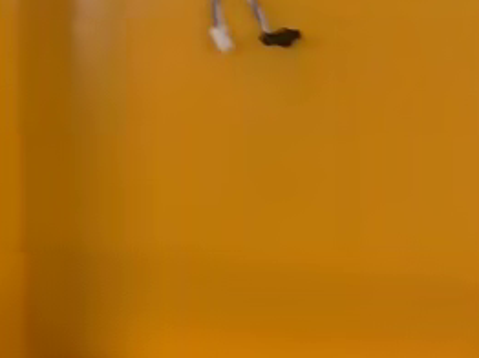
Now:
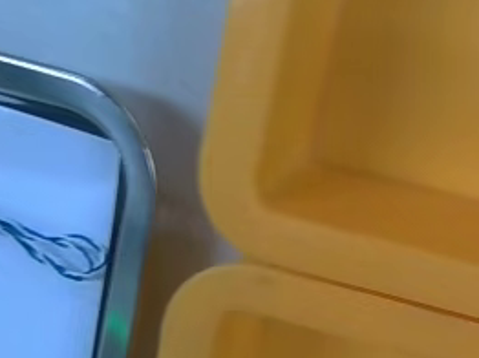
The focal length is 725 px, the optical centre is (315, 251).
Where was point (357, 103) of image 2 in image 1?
[56, 308]
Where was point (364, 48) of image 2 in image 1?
[50, 263]
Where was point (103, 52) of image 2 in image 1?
out of view
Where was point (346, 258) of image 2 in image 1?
out of view
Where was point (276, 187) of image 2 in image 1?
out of view
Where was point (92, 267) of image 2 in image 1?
out of view
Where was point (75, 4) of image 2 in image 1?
out of view
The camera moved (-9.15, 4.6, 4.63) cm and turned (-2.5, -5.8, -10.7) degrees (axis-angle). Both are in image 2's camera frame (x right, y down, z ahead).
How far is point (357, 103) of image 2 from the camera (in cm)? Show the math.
Same point in image 1: (56, 308)
Lens distortion: small
Without the rotation = (56, 308) rotated by (2.5, 5.8, 10.7) degrees = (133, 234)
Parallax in x = 133 − 357 = -224 px
Pixels from centre = 133 − 315 = -182 px
Depth = (focal length × move right − pixels from centre × move ahead) ÷ parallax = (725 × (-9.15) − (-182) × 4.63) ÷ (-224) = (-6633.75 − (-842.66)) ÷ (-224) = -5791.09 ÷ (-224) = 25.9 cm
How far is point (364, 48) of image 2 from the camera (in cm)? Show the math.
Same point in image 1: (50, 263)
Lens distortion: small
Without the rotation = (50, 263) rotated by (2.5, 5.8, 10.7) degrees = (135, 190)
Parallax in x = 135 − 364 = -229 px
Pixels from centre = 135 − 315 = -180 px
Depth = (focal length × move right − pixels from centre × move ahead) ÷ parallax = (725 × (-9.15) − (-180) × 4.63) ÷ (-229) = (-6633.75 − (-833.4)) ÷ (-229) = -5800.35 ÷ (-229) = 25.3 cm
